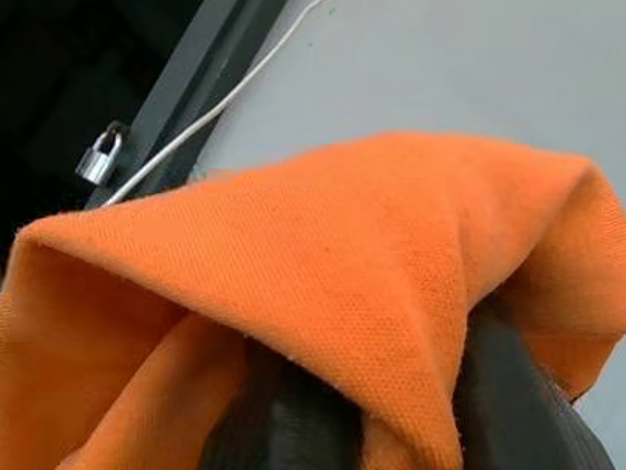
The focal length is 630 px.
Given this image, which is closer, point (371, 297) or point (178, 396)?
point (371, 297)

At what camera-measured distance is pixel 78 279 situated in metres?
0.08

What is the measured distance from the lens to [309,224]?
2.66 inches

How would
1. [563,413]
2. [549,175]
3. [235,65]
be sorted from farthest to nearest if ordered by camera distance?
[235,65] → [549,175] → [563,413]

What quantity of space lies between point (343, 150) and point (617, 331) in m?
0.05

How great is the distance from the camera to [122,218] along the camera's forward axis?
7.3 cm

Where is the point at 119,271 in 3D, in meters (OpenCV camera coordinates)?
(-0.021, 0.004, 0.069)

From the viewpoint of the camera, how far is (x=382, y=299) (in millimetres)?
60

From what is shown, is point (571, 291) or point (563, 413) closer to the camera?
point (563, 413)

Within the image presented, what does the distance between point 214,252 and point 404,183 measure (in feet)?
0.08

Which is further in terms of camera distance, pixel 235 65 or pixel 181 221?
pixel 235 65

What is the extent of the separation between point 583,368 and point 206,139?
828mm

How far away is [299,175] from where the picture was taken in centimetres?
7.4

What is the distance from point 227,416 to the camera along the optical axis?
0.202 feet

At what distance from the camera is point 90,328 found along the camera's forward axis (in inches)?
3.49

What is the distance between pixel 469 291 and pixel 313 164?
0.079 ft

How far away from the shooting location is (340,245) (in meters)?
0.07

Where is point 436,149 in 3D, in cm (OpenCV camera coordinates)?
(1.6, -1.1, 8.2)

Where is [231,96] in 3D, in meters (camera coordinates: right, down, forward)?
(-0.114, -0.192, 0.884)

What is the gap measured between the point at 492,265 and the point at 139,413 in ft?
0.17

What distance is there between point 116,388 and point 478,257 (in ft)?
0.19

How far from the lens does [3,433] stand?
0.305 ft

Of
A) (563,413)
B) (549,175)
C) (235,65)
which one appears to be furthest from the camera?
(235,65)
